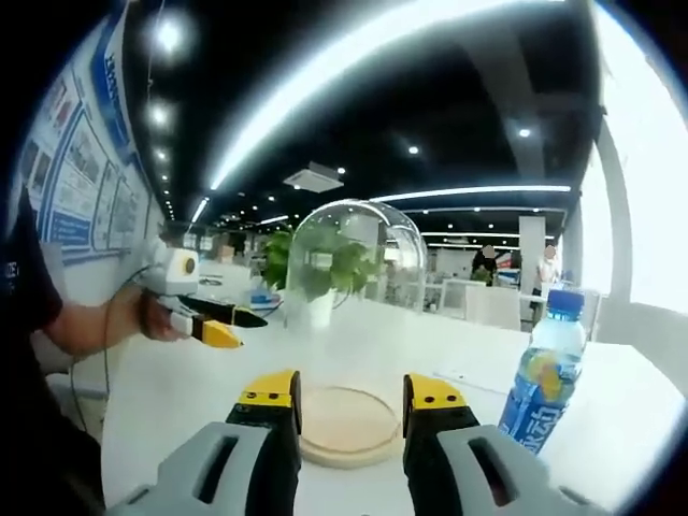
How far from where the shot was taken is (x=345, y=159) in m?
3.412

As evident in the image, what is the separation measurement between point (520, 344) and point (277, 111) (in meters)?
3.097

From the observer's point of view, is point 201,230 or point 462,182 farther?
point 201,230

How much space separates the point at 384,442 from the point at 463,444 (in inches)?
8.10

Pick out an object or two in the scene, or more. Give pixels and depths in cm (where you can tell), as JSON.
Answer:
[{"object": "potted plant", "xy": [321, 275], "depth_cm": 20.0}, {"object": "table", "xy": [161, 387]}, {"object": "bottle", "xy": [546, 375]}, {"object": "dome", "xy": [355, 253], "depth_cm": 19.9}]

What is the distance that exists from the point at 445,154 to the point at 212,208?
5250mm

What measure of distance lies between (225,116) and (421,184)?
11.238 ft

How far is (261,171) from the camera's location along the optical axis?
384.6cm

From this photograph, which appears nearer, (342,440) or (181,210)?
(342,440)

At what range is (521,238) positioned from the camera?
3544 millimetres

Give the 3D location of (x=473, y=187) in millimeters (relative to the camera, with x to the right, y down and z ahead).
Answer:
(2119, -1354, 3463)

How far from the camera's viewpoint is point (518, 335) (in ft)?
2.231

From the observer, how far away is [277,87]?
6.009ft

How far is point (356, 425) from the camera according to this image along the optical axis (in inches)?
8.89

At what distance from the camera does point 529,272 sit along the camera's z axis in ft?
10.703

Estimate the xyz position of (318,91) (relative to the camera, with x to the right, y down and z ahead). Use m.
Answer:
(-0.399, -1.951, 2.007)

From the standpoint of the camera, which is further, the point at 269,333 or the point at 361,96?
the point at 361,96

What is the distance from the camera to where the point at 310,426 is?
0.212 meters
